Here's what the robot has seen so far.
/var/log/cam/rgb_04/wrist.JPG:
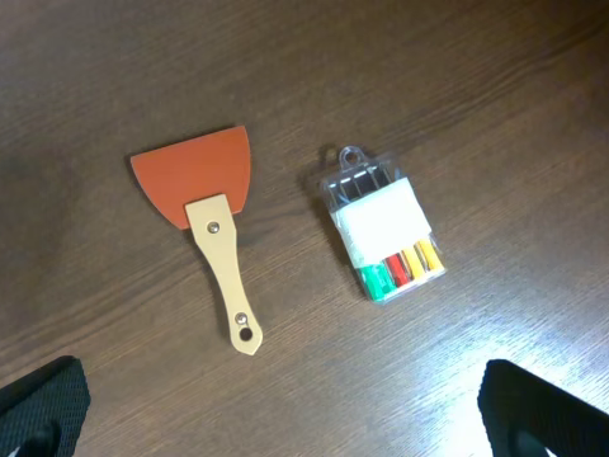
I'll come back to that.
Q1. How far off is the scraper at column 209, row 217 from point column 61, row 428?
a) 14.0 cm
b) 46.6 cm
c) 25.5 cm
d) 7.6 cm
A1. c

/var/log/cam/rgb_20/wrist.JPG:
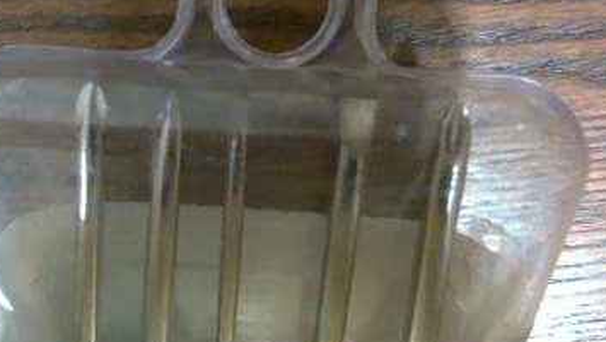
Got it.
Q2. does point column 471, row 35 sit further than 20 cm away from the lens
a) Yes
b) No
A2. b

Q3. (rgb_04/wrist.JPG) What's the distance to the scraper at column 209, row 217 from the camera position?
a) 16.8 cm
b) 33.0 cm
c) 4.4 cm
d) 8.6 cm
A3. b

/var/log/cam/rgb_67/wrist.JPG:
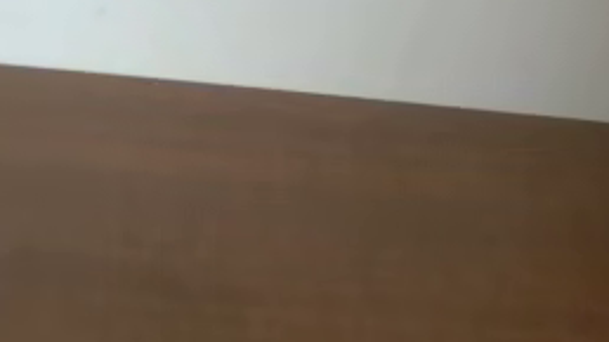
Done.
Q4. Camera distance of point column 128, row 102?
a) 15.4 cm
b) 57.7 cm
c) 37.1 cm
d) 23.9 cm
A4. b

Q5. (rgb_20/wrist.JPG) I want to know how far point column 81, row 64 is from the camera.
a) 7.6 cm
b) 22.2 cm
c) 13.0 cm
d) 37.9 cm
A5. a

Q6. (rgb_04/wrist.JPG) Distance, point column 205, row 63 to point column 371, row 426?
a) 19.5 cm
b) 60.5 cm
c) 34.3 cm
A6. c

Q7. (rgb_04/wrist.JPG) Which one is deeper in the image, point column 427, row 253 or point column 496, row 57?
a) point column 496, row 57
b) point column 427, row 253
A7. a

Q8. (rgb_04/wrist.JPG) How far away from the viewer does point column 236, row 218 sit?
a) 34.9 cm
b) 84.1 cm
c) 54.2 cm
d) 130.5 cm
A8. a

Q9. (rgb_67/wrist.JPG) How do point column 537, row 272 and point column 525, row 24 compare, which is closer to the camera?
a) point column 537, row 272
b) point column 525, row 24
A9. a

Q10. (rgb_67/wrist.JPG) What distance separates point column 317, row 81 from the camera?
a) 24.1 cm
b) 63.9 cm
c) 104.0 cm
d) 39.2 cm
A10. b

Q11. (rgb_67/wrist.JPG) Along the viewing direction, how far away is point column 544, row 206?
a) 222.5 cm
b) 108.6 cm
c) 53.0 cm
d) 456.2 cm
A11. c

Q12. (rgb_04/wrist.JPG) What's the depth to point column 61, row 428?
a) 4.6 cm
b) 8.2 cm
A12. b

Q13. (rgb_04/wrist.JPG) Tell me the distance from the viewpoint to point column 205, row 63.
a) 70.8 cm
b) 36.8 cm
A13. b

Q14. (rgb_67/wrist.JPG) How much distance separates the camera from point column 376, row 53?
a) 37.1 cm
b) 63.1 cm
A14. b

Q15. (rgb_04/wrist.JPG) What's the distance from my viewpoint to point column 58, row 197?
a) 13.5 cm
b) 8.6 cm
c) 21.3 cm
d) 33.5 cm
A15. d

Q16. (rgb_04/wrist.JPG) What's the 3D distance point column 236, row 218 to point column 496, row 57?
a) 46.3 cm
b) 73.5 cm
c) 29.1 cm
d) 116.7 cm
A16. c

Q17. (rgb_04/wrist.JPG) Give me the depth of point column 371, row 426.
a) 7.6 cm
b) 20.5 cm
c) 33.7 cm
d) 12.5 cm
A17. c

